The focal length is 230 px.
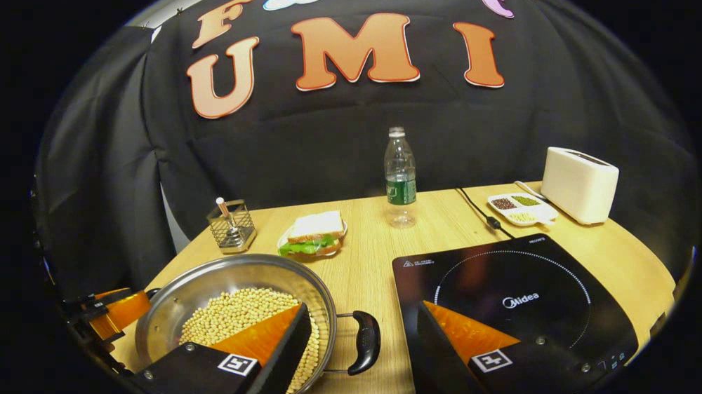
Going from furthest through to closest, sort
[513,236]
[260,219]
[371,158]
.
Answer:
[371,158]
[260,219]
[513,236]

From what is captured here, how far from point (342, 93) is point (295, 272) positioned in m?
0.566

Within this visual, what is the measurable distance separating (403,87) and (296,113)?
1.088 ft

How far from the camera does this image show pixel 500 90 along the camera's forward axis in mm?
558

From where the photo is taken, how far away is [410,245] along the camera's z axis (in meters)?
0.413

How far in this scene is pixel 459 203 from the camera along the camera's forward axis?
1.780ft

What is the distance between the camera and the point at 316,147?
67.3 cm

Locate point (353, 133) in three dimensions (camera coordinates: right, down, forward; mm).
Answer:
(6, -218, 652)

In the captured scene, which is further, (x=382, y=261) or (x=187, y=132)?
(x=187, y=132)

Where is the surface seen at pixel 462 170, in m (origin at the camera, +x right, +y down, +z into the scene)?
(0.376, -0.109, 0.689)

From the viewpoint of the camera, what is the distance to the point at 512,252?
0.831 ft

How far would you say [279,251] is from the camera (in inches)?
16.92

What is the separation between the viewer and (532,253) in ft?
0.783

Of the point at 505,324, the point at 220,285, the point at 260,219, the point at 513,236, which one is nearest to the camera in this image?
the point at 505,324

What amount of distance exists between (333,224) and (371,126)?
373mm

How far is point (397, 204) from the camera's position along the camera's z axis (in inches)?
18.37

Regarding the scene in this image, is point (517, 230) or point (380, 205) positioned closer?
point (517, 230)

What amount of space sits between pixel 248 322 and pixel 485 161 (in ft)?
2.693

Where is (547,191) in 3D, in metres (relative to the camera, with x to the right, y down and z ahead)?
(0.539, -0.031, 0.437)

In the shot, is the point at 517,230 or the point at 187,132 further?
the point at 187,132

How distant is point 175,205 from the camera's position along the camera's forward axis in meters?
0.705

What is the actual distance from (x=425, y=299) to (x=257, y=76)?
0.766 meters

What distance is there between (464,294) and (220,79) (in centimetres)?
89.5
